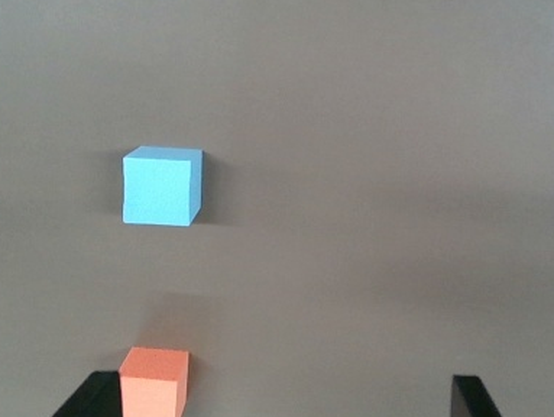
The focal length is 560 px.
### Is the surface at (443, 52) farther from the camera than the surface at (35, 290), or is it the other way around?
The surface at (35, 290)

### From where the camera stands, is the surface at (20, 319) or the surface at (534, 38) closer?
The surface at (534, 38)

### From this vantage point, how far off is the surface at (38, 404) in cm?
Around 63.5 cm

### Would the surface at (87, 216) be more than 25 cm from the camera in this shot? Answer yes or no.
Yes

### Distance of the surface at (20, 319) relative to the surface at (443, 52) in cm?
Around 50.7 cm

### Depth reading at the surface at (478, 288) in cm?
Around 58.5 cm

